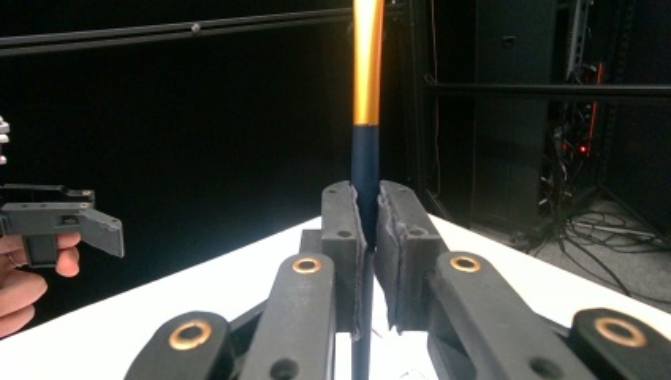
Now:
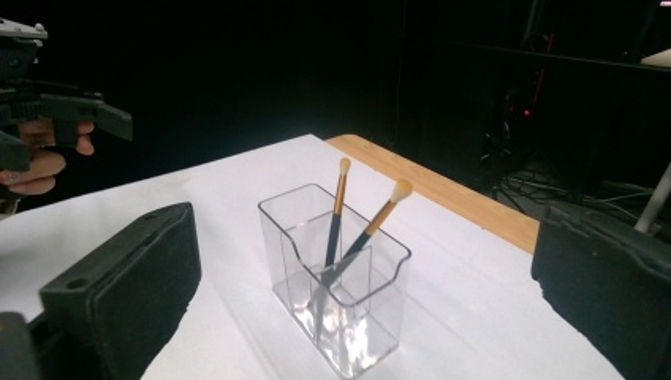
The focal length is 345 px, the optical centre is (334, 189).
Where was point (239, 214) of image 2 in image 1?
hidden
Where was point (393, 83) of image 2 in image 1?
[430, 132]
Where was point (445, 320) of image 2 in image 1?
out of view
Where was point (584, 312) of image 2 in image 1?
on the gripper
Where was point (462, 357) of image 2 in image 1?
out of view
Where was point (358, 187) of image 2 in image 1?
hidden
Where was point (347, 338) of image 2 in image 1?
out of view
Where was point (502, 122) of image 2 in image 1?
[557, 162]
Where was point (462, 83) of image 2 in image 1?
[507, 125]
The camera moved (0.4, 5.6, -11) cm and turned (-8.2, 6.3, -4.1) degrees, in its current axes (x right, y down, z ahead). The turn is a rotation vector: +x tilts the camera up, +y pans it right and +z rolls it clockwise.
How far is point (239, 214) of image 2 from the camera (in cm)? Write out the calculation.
In image 1: hidden, so can't triangulate
Estimated depth ≈ 46.2 cm
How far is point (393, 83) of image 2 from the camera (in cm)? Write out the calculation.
In image 1: (430, 132)
Lens distortion: small
Without the rotation = (430, 132) rotated by (8.2, -6.3, 4.1) degrees = (398, 88)
Disparity in x = 398 - 393 = 5 px, too small to triangulate
Estimated depth ≈ 150.0 cm
